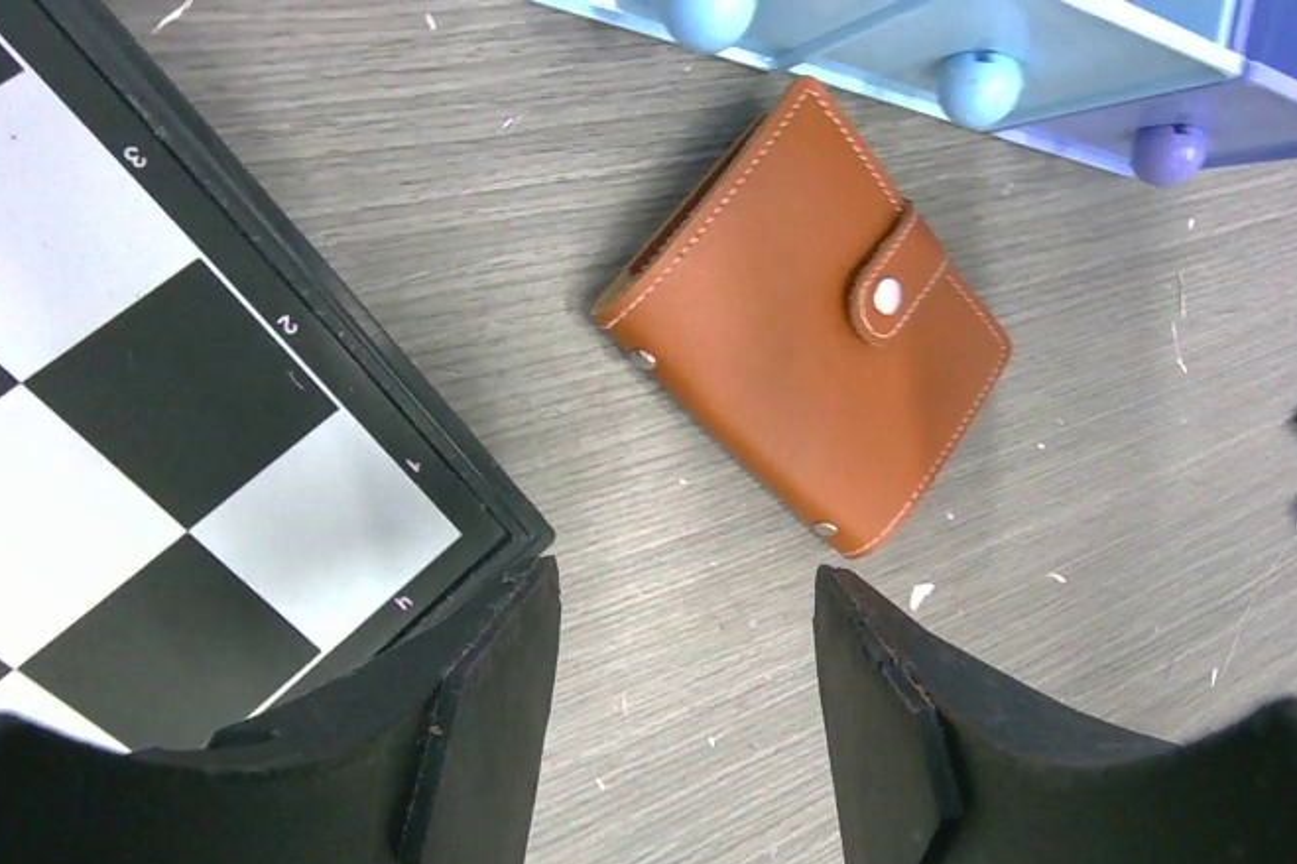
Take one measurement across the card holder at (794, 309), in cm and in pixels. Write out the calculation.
Physical size: about 7.9 cm
Edge pixels: (717, 437), (925, 223)
Apparent size = sqrt((925 - 717)^2 + (437 - 223)^2) = 298 px
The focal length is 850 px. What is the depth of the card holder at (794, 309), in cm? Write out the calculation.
Distance = focal length * physical size / apparent size = 850 * 7.9 / 298 = 22.5 cm
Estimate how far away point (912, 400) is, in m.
0.233
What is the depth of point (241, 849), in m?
0.050
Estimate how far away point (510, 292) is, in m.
0.197
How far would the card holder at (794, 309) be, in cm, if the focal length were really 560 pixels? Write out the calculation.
Distance = focal length * physical size / apparent size = 560 * 7.9 / 298 = 14.8 cm
